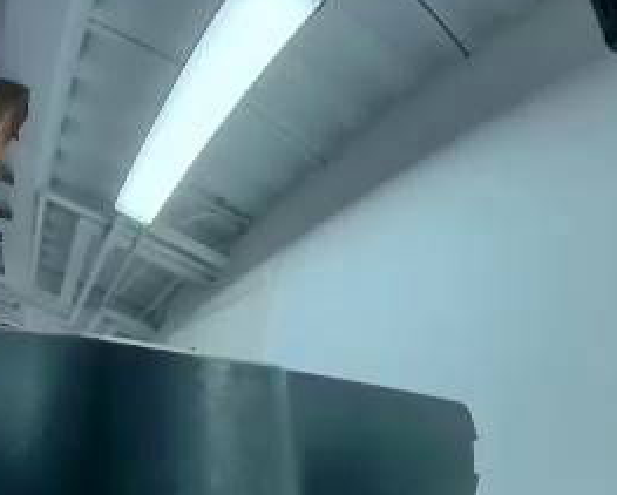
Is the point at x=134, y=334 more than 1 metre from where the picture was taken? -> Yes.
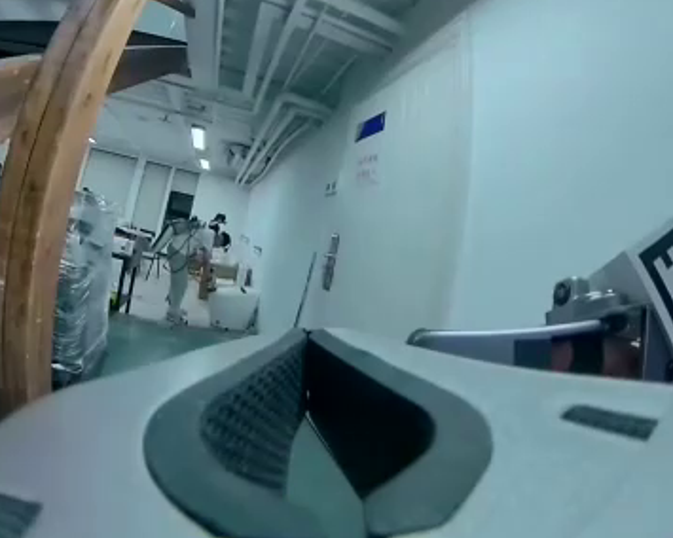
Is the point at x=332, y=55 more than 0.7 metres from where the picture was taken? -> Yes.
